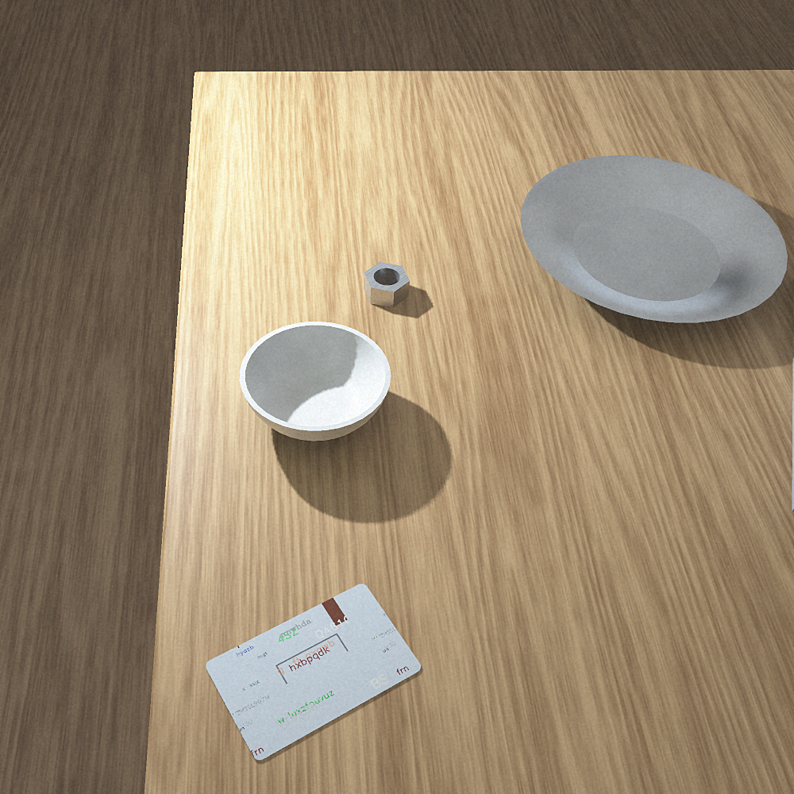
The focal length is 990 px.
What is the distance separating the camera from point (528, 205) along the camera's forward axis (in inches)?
26.44

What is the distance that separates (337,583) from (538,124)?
1.460 ft

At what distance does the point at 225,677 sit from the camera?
45.1cm

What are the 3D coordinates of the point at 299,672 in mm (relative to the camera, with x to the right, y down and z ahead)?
(-45, 127, 455)

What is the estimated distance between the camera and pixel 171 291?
1.577 meters

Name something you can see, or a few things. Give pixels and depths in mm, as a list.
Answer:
- nut (386, 291): 617 mm
- card (311, 670): 456 mm

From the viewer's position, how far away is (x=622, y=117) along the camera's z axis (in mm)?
792

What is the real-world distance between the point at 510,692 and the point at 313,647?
0.307ft

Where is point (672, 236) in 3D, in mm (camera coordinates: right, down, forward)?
(190, -111, 684)

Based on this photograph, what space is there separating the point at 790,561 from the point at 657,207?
0.293 metres

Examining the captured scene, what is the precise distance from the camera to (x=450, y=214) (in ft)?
2.277

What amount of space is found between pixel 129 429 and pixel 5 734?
44.5 cm

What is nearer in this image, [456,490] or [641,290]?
[456,490]

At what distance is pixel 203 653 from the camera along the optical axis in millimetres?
460

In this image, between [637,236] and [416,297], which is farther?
[637,236]

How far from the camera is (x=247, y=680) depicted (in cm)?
45.1

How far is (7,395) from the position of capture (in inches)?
55.60

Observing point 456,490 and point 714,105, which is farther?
point 714,105
